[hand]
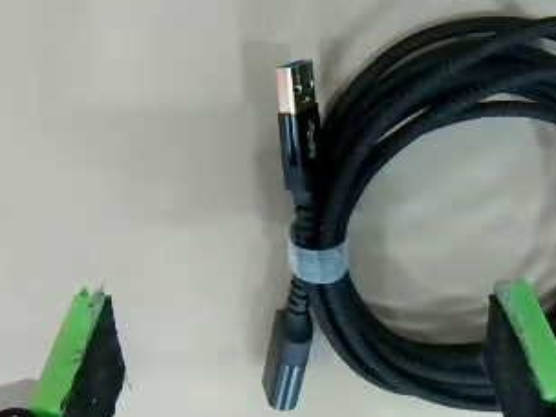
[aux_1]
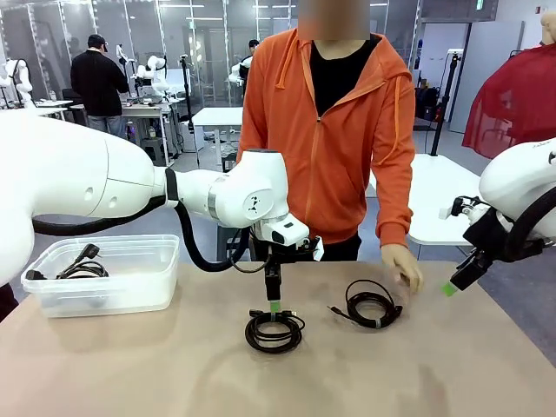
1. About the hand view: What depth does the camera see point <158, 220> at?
7.9 in
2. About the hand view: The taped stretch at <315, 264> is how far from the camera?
7.1 in
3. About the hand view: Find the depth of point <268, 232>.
8.0 in
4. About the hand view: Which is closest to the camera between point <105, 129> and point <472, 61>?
Point <472, 61>
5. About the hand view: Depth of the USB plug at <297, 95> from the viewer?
6.6 in
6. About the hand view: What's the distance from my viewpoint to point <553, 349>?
4.5 in
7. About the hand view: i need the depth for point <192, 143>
7.4 in
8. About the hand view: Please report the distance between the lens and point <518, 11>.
6.9 in
